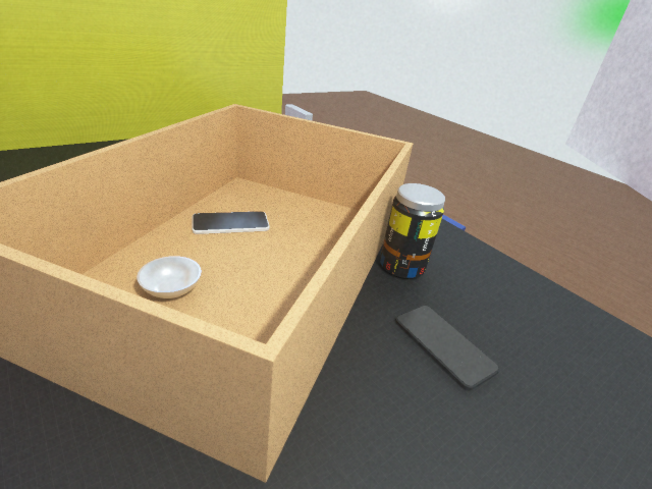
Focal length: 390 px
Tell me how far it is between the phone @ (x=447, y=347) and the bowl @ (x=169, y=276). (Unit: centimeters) ~42.0 cm.
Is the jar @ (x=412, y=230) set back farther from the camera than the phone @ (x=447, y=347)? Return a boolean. True
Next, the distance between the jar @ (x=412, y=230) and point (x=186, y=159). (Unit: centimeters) ~44.1 cm.
